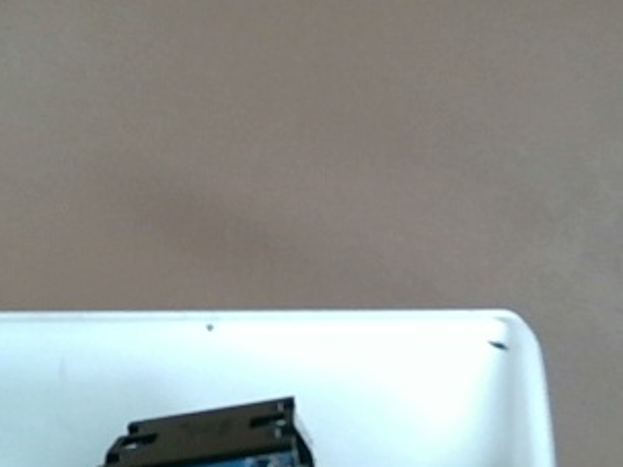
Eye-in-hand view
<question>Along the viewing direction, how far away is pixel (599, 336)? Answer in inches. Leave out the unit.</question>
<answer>17.2</answer>
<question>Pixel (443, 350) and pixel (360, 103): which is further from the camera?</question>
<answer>pixel (360, 103)</answer>
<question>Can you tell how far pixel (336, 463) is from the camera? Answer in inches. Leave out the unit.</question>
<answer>9.8</answer>
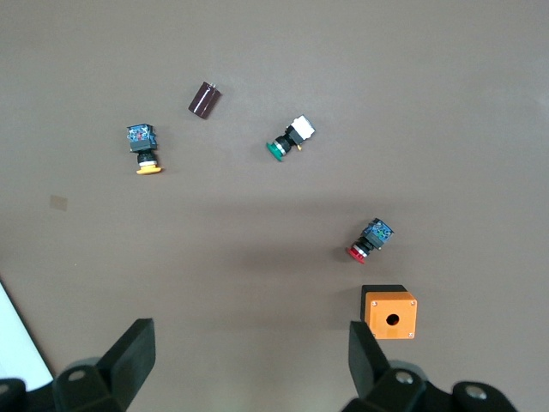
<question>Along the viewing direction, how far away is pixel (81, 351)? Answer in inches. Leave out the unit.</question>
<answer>25.1</answer>
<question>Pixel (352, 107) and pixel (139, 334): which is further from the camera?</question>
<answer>pixel (352, 107)</answer>
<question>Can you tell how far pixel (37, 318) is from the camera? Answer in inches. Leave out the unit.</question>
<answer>24.6</answer>
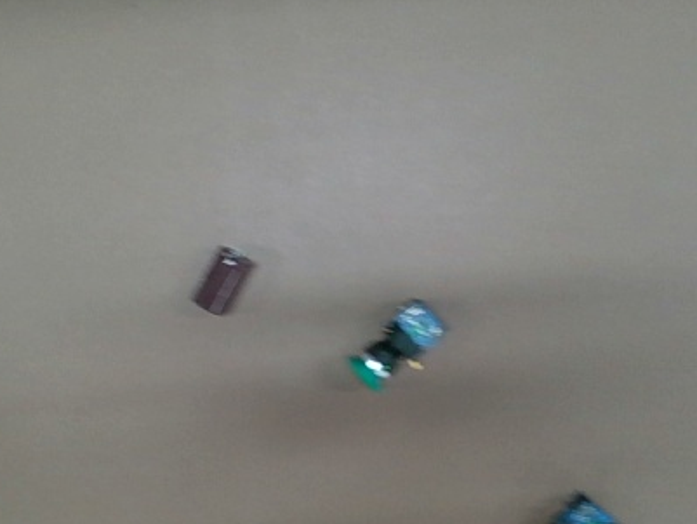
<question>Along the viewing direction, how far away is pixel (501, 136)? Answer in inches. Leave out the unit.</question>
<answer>22.0</answer>
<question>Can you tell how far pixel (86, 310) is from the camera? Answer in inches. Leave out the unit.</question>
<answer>22.3</answer>
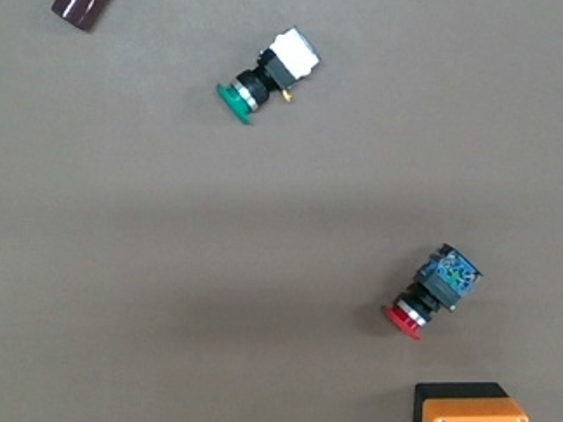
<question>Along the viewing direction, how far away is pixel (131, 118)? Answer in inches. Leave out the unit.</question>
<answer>21.3</answer>
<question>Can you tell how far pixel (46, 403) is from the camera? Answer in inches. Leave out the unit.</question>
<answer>22.9</answer>
